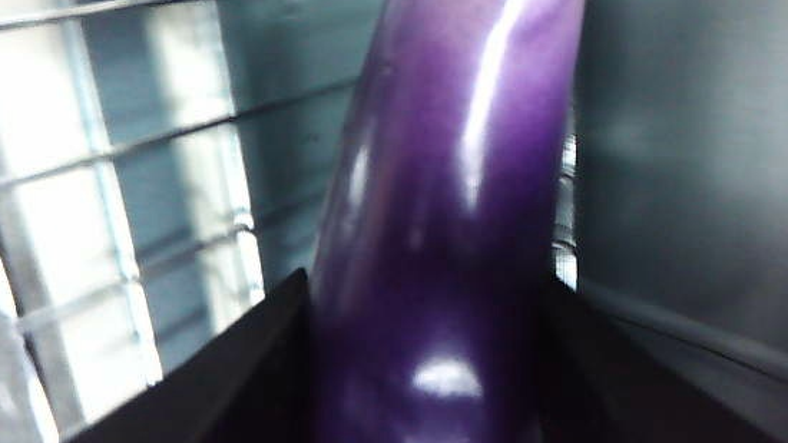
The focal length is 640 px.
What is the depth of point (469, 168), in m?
0.089
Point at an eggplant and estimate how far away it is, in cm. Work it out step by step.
Pixel: (459, 221)
Edges: (349, 118), (562, 146)
Span in pixels = √((562 − 349)² + (146 − 118)²) = 215 px
True span ≈ 3.2 cm
Distance = focal length × true span / span in pixels = 640 × 3.2 / 215 = 9.5 cm
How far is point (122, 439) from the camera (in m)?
0.069
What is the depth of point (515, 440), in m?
0.089
